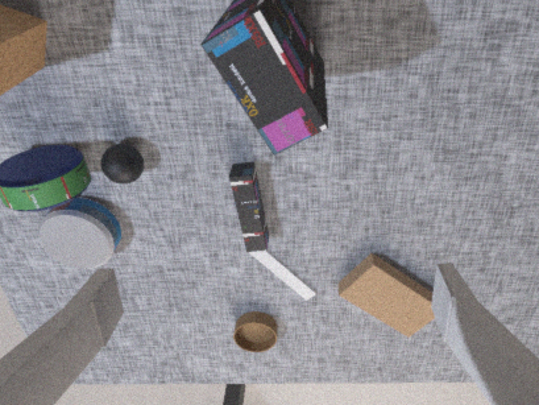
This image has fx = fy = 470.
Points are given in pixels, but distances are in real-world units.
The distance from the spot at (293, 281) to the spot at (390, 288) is 0.126 metres.
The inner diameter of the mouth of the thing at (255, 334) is 0.056 metres.
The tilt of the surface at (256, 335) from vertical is 88°.
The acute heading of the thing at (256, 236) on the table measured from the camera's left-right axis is 81°.
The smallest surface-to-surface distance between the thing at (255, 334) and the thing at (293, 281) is 0.059 metres.
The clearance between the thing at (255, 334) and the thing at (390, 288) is 0.109 metres.
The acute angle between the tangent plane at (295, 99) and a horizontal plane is 0°.
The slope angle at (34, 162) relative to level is 90°.
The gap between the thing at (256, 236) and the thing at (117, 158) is 0.091 metres.
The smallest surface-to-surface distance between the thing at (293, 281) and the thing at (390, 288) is 0.033 metres.
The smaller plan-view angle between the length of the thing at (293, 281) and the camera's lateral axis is 46°.
